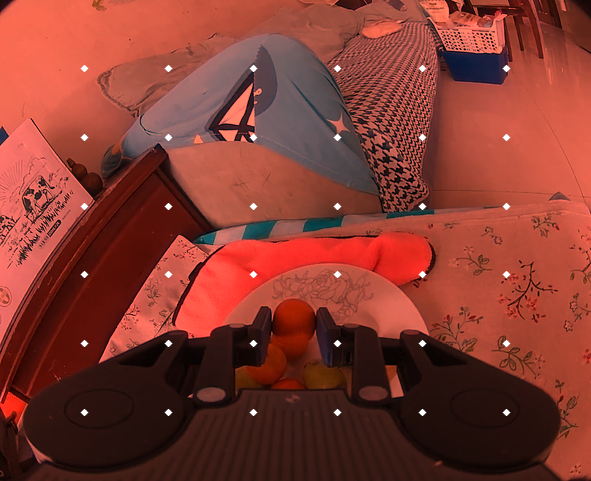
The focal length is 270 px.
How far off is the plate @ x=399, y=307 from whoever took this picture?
195 mm

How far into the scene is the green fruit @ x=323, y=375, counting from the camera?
174 mm

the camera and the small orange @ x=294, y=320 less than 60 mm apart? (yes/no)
no

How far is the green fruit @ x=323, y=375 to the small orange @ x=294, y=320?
70 mm

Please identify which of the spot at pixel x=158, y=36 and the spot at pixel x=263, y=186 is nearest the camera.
the spot at pixel x=263, y=186

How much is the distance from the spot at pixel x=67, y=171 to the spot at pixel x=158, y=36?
747 mm

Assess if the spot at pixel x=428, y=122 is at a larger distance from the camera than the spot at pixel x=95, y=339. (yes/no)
yes

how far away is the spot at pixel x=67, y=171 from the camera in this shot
323 mm

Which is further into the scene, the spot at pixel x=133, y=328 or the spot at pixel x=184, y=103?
the spot at pixel x=133, y=328

